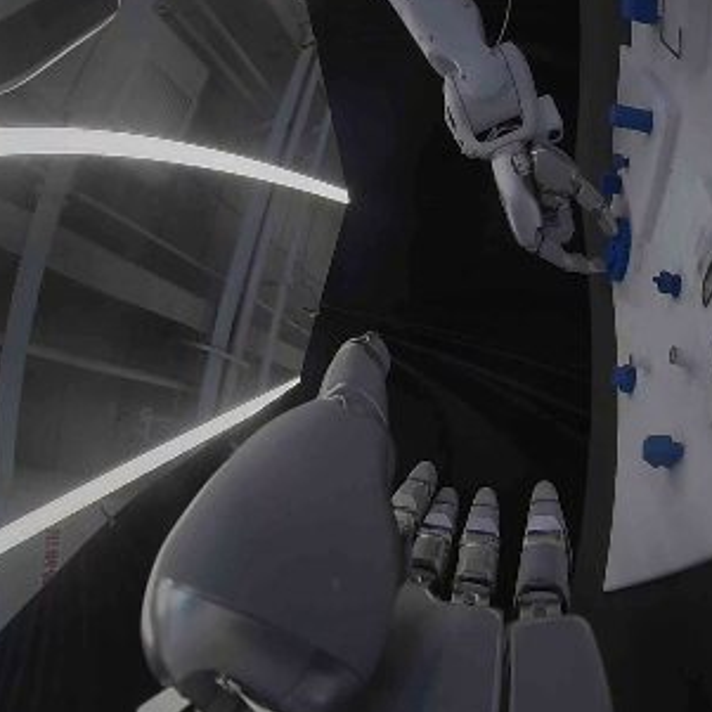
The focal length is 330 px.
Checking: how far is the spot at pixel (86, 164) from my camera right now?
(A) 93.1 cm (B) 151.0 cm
(B)
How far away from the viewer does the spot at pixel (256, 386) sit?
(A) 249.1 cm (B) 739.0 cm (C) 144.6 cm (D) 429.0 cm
(A)
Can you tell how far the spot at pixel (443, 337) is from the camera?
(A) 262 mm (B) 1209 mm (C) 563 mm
(B)
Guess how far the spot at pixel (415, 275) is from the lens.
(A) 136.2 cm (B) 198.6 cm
(A)
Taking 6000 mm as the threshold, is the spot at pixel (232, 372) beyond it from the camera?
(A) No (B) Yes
(A)
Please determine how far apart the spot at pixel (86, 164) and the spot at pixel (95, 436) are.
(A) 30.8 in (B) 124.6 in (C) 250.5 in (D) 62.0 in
(D)
